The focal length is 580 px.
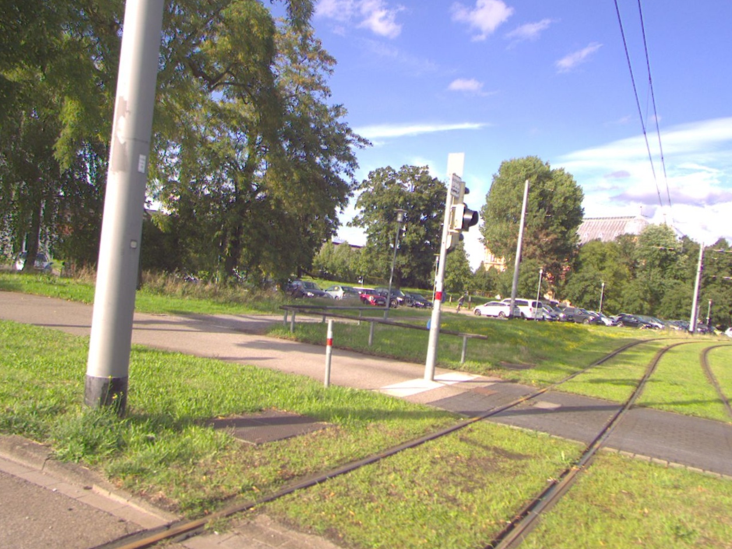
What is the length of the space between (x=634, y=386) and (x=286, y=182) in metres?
16.8

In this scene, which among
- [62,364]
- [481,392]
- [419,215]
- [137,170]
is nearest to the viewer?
[137,170]

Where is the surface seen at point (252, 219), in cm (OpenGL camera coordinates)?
(-482, 223, -2444)

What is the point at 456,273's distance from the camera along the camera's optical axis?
65451mm

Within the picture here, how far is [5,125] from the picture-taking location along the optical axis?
30.3ft

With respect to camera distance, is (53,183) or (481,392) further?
(53,183)

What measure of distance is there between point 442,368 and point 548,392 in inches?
86.2

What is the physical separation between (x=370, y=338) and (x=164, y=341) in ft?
14.9

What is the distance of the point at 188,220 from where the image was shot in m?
28.1

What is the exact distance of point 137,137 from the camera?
4.79 m

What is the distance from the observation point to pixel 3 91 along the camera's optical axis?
9.12 metres

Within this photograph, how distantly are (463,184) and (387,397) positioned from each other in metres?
4.24

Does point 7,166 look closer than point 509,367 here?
No

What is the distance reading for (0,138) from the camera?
21335mm

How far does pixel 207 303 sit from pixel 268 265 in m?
7.31

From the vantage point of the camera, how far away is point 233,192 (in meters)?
25.0

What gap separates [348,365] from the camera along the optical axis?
1036 cm

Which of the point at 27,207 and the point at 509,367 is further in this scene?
the point at 27,207

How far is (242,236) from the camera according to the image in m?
24.3

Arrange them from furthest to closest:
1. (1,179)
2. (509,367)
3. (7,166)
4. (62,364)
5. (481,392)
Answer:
(1,179)
(7,166)
(509,367)
(481,392)
(62,364)

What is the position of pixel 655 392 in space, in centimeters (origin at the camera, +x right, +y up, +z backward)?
(630, -247, -1248)

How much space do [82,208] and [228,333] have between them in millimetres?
15862

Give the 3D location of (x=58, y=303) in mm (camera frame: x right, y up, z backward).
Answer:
(-7612, -710, -14150)
